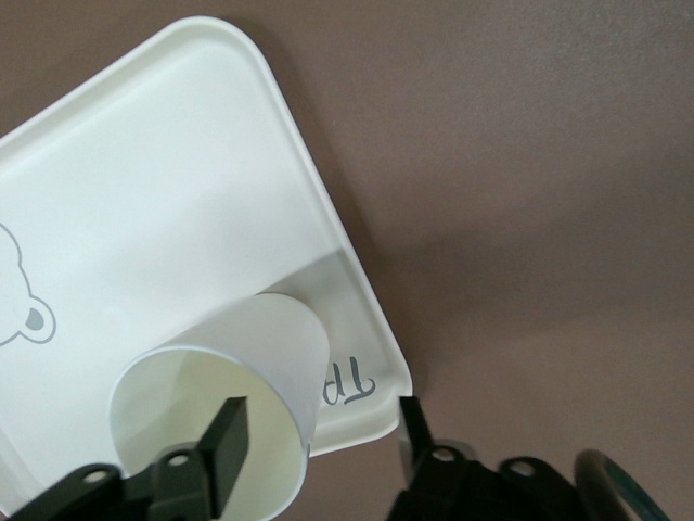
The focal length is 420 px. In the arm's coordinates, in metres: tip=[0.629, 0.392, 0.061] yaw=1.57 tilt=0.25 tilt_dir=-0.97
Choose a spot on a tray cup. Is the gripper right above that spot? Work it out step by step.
Tray cup: at (265, 343)
Spot straight below the gripper: (321, 415)
Gap right in the image ~ -0.019 m
Gap up in the image ~ 0.032 m
Image right, in the arm's axes = (cos(yaw), sin(yaw)) = (cos(1.57), sin(1.57)) = (0.001, 1.000)
Image up, in the arm's axes = (-sin(yaw), cos(yaw)) = (-1.000, 0.001)
Move = gap right * image right + gap up * image up = -0.019 * (0.001, 1.000) + 0.032 * (-1.000, 0.001) = (-0.032, -0.019) m
Goal = tip + move = (0.629, 0.392) + (-0.032, -0.019) = (0.597, 0.373) m
Length of the move = sqrt((-0.032)**2 + (-0.019)**2) = 0.037 m
Lined up (within 0.02 m)? 0.037 >= 0.02, so no
